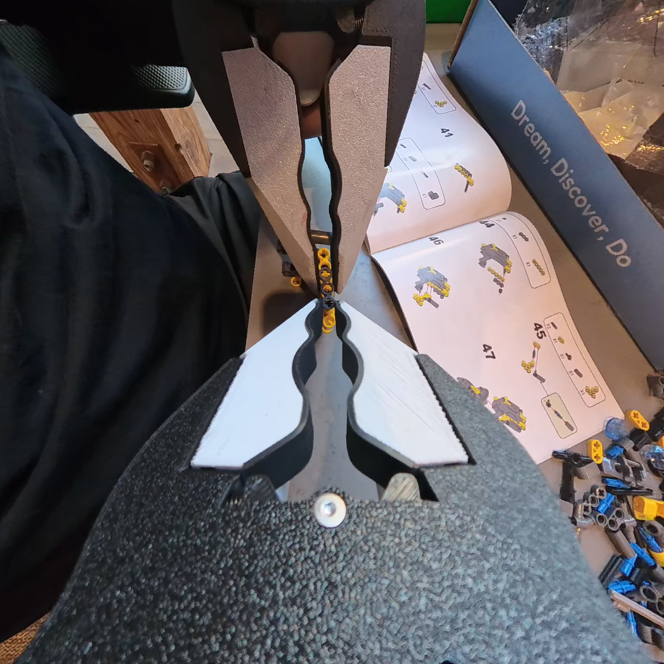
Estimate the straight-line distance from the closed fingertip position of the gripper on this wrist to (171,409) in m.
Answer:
0.118

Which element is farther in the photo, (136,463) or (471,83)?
(471,83)

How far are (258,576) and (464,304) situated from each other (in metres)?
0.201

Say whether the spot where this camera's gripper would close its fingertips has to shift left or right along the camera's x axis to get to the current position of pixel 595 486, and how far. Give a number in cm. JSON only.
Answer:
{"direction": "right", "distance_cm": 17.9}

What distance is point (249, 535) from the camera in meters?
0.048

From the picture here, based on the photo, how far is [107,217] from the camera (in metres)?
0.159

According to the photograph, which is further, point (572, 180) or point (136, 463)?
point (572, 180)

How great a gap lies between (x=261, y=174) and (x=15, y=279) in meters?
0.117

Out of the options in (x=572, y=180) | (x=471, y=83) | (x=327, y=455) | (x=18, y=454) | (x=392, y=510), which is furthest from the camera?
(x=471, y=83)

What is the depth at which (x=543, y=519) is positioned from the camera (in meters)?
0.054

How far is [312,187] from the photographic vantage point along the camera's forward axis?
226mm

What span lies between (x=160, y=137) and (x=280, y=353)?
3.101 feet

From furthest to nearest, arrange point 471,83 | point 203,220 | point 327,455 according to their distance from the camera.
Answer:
point 203,220
point 471,83
point 327,455

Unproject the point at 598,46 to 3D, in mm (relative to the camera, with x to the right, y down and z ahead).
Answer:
(191, -204, 199)

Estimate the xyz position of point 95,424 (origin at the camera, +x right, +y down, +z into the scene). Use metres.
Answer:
(-0.118, 0.046, 0.139)

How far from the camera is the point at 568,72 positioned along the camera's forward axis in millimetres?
221

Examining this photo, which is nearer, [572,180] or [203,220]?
[572,180]

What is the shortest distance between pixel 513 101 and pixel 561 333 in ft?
0.615

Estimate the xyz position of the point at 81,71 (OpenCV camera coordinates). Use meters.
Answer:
(-0.216, -0.225, 0.241)

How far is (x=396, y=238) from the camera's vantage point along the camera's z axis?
0.707 feet

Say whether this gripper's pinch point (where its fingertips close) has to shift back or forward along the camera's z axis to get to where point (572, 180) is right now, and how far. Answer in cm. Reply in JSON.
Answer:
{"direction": "forward", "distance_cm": 5.5}

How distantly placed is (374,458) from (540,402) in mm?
192

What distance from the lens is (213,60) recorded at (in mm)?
102

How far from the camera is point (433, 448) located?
2.65 inches

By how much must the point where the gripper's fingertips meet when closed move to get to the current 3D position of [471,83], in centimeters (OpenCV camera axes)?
(12.4, -20.6, 9.4)

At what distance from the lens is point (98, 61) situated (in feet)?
0.770

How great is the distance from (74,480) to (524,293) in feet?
0.978
